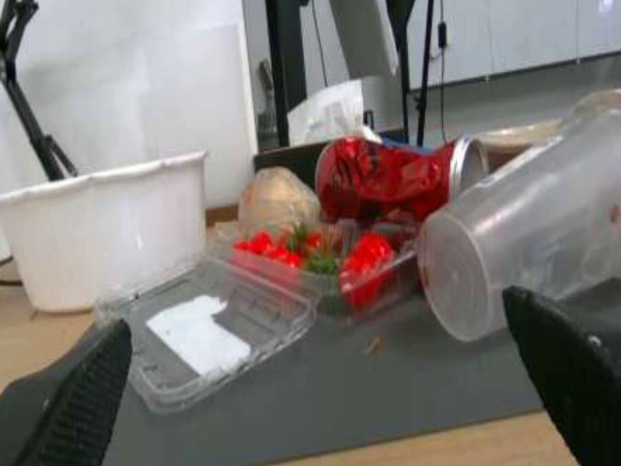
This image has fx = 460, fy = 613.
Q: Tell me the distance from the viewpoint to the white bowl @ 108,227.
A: 38.9 cm.
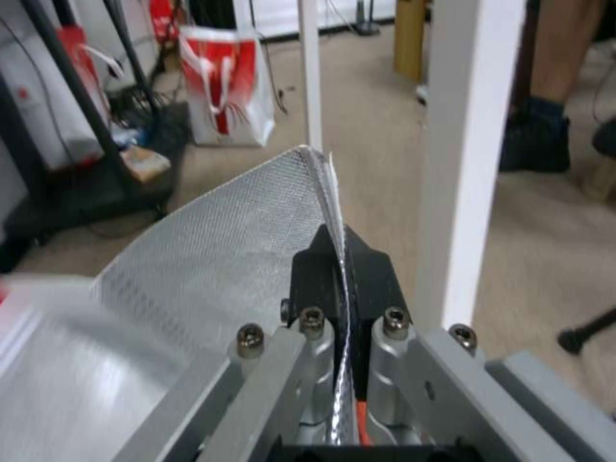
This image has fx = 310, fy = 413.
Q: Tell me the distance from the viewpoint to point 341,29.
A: 276.3 cm.
